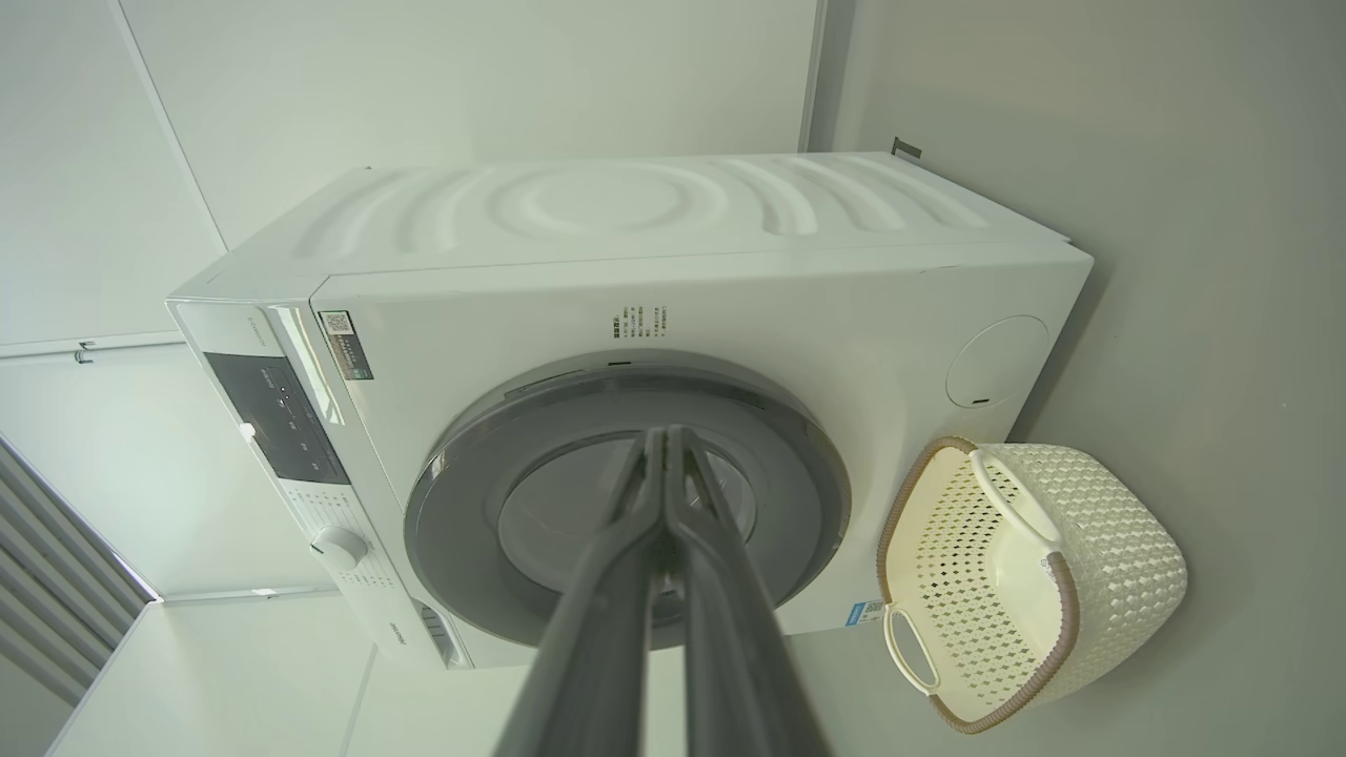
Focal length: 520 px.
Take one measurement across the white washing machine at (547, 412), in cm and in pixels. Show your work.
Actual size ≈ 75.1 cm
Endpoints: (240, 424), (1025, 395)
Apparent size = √((1025 − 240)² + (424 − 395)²) = 786 px
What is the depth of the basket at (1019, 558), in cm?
55.8
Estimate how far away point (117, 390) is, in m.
1.06
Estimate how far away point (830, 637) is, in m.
1.21
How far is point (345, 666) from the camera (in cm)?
129.7
